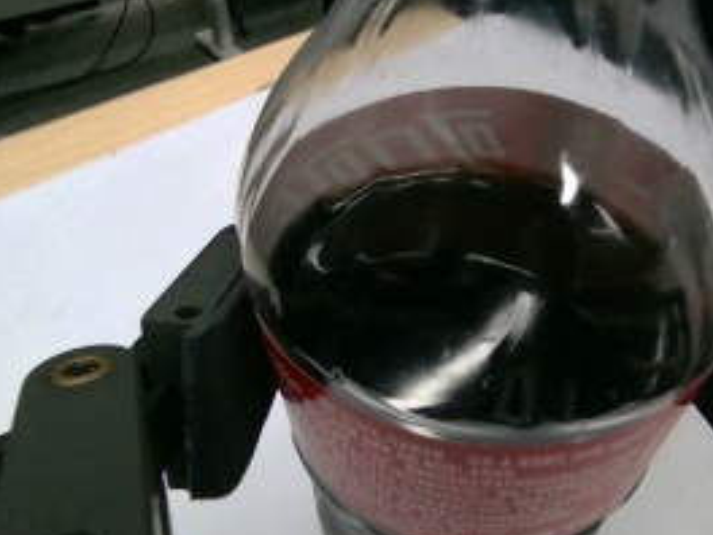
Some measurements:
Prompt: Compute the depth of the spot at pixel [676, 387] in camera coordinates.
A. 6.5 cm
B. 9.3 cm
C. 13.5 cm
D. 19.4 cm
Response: A

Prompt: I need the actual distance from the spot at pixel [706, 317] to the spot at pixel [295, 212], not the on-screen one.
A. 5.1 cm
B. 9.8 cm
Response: A

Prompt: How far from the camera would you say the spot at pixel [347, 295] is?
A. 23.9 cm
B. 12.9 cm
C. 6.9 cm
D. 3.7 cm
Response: C

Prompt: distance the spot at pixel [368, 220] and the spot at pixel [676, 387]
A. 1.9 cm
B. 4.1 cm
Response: B

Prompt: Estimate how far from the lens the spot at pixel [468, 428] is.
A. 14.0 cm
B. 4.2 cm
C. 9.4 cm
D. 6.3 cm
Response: D

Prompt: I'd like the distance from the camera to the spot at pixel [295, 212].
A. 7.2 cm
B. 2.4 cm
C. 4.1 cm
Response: A

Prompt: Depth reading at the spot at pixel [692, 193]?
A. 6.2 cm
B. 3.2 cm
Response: A

